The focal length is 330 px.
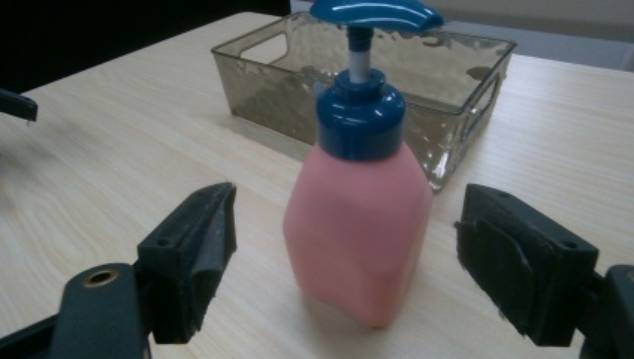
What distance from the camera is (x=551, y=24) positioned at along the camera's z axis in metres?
1.284

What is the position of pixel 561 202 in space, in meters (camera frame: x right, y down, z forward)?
(0.190, 0.018, 0.251)

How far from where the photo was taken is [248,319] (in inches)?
7.92

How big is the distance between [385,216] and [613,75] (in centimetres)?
43.9

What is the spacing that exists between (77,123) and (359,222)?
42.2 cm

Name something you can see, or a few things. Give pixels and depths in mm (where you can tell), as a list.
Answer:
- pink pump bottle (358, 225): 140 mm
- clear brownish bin (392, 78)

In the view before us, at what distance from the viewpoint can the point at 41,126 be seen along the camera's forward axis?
40.4 cm

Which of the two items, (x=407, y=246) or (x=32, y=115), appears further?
(x=32, y=115)

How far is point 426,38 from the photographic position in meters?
0.344

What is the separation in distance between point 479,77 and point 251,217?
26.8 centimetres

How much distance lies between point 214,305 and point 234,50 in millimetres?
272

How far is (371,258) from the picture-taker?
14.5cm

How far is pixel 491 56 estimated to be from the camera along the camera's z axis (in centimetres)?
31.5

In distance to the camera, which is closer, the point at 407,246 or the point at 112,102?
the point at 407,246

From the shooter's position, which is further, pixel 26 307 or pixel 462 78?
pixel 462 78

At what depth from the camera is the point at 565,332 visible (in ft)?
0.225

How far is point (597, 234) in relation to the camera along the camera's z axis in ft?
0.746

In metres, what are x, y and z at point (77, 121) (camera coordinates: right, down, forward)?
(-0.301, -0.072, 0.405)
